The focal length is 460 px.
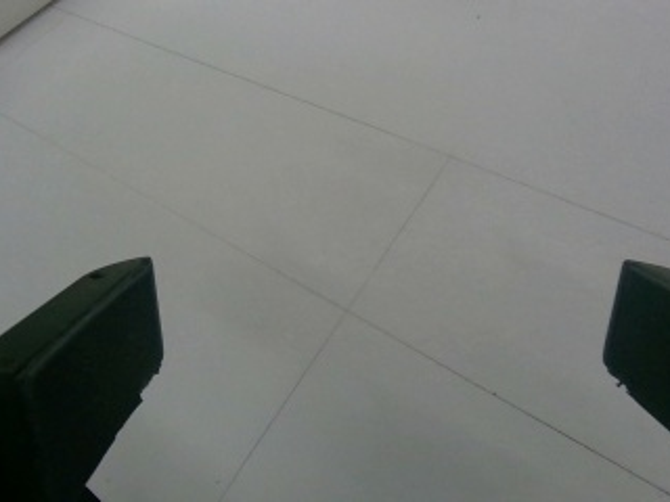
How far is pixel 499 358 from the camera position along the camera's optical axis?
0.561 feet

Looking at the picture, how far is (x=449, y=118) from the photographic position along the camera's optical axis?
0.232 m

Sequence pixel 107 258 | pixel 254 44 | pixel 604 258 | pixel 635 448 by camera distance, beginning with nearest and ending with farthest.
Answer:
pixel 635 448, pixel 604 258, pixel 107 258, pixel 254 44

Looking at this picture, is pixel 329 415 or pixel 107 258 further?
pixel 107 258

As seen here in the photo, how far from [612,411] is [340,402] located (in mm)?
96

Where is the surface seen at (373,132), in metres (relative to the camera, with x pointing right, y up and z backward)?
(0.020, 0.061, -0.235)

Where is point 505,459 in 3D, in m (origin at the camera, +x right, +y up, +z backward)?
(0.058, -0.071, -0.154)

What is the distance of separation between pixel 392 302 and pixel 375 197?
0.054m

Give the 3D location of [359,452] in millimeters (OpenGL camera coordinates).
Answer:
(9, -72, -163)

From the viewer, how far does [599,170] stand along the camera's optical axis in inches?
8.01

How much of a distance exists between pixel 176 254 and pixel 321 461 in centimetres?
11.5

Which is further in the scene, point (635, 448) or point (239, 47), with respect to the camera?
point (239, 47)

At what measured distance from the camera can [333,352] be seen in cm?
18.2

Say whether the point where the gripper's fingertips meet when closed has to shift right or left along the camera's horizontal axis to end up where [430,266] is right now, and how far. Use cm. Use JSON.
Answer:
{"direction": "right", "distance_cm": 3.1}

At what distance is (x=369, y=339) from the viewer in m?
0.182

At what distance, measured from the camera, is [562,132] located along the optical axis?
0.712 feet

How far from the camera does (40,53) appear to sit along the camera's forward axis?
0.313 meters

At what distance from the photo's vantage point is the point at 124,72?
290 mm

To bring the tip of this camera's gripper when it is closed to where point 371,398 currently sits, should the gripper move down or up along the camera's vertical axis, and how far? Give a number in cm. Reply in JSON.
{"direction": "down", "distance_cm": 4.9}

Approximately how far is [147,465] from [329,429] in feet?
0.231

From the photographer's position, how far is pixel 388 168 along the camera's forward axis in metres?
0.222

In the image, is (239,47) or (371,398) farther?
(239,47)

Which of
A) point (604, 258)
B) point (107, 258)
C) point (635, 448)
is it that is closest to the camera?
point (635, 448)

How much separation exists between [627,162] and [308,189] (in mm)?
147

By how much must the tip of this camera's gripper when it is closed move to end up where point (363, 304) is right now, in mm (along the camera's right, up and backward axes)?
(2, -16, -78)

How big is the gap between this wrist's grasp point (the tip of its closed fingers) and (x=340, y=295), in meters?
0.083

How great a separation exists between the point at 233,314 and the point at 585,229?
15.4 centimetres
